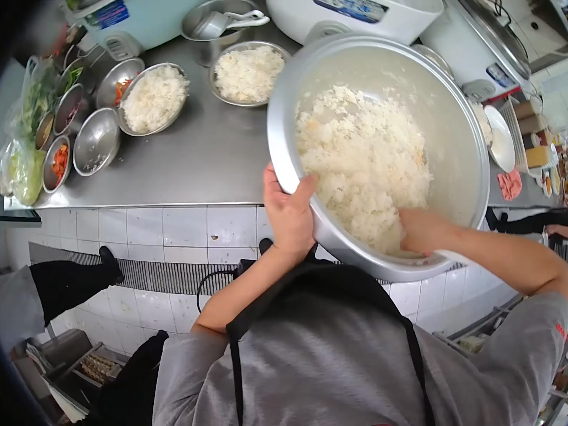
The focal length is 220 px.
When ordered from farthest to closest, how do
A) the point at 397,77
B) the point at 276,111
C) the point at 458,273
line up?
the point at 458,273
the point at 397,77
the point at 276,111

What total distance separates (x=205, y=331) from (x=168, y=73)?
0.466m

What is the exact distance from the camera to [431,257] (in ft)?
0.926

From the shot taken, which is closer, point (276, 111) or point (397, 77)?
point (276, 111)

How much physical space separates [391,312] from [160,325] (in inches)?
58.55

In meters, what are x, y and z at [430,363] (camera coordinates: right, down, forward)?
(0.126, 0.138, 0.127)

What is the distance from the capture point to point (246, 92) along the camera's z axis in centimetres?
35.1

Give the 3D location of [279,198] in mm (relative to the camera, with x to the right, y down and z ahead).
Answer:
(-5, -17, 254)

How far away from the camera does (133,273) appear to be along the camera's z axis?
119.1 centimetres

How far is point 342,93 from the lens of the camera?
0.421 metres

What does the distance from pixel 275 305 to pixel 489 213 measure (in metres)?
2.332

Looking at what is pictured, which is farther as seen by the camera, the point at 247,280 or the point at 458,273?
the point at 458,273

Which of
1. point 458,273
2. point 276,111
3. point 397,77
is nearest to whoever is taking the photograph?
point 276,111

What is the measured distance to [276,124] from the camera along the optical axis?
0.862ft

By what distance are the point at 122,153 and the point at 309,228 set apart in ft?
1.549

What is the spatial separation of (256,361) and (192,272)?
1.216m

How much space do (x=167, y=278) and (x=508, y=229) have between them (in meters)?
3.317

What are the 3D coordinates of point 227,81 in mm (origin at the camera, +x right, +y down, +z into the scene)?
(-116, -250, 358)

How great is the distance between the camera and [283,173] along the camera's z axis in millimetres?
264

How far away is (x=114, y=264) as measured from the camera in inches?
45.62

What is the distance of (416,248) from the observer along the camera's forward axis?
278 millimetres

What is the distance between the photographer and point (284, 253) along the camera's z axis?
256 mm
